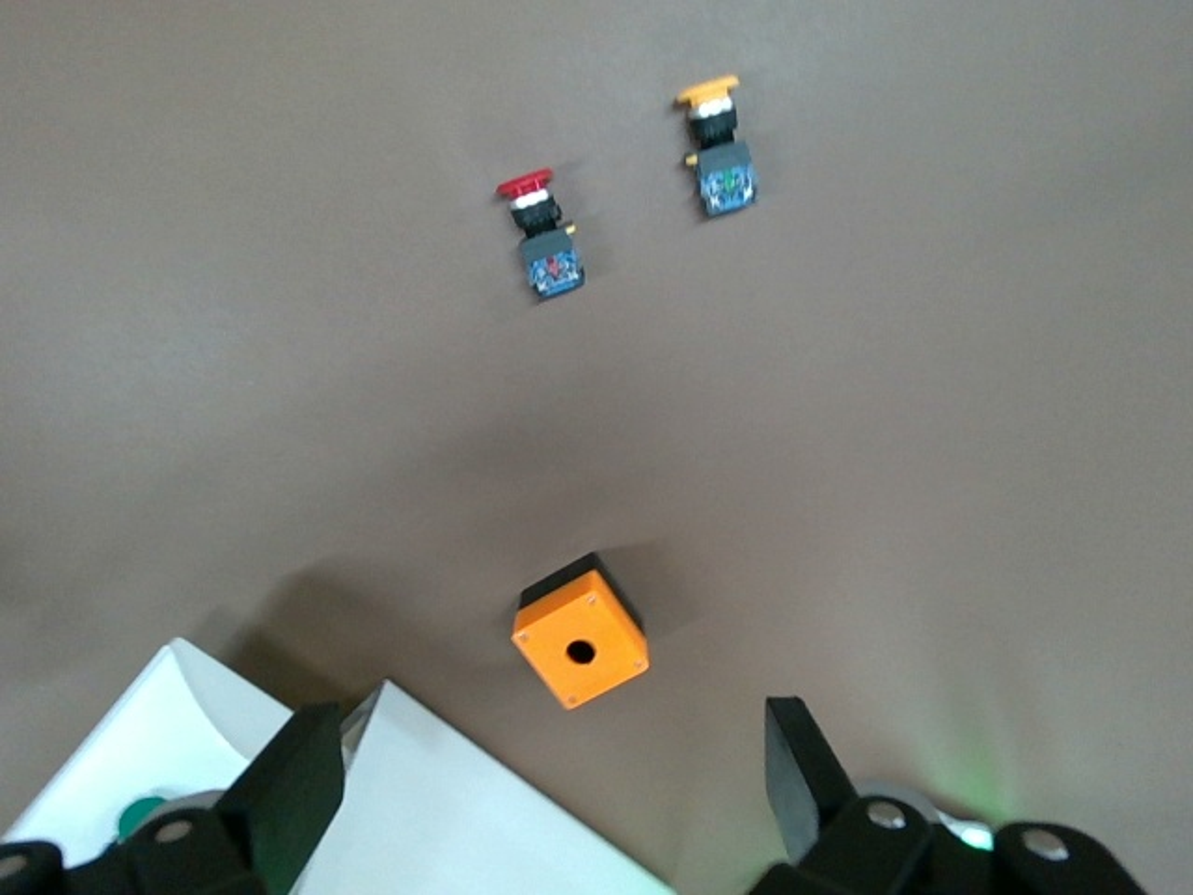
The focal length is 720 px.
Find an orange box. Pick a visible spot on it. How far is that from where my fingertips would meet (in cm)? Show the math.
Where the fingertips would meet: pixel (553, 713), depth ~ 16.4 cm
Orange box: pixel (578, 633), depth ~ 52.0 cm
Forward = object depth - fingertip depth = 52.0 - 16.4 = 35.6 cm
Right of the fingertips ~ -0.5 cm
Down from the fingertips ~ 7.2 cm
Total distance = sqrt(forward**2 + right**2 + down**2) = sqrt(35.6**2 + (-0.5)**2 + 7.2**2) = 36.3 cm
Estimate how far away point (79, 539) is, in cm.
56.4
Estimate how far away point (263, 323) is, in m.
0.510
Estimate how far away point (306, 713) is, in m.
0.139
